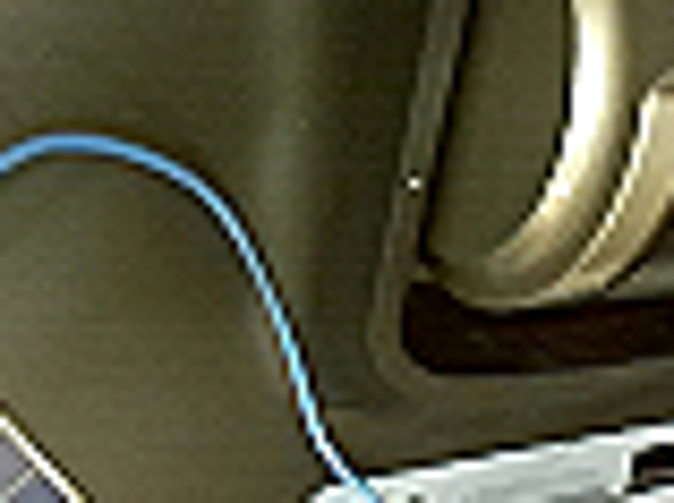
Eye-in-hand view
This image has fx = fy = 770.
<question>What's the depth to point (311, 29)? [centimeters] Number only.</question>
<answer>22.3</answer>
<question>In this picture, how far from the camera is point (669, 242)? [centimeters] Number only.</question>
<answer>19.0</answer>
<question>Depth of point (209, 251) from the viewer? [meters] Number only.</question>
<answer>0.235</answer>
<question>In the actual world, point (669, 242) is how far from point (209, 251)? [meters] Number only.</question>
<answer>0.130</answer>
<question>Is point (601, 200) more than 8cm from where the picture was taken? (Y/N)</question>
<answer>Y</answer>
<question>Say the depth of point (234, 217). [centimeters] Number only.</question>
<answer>23.1</answer>
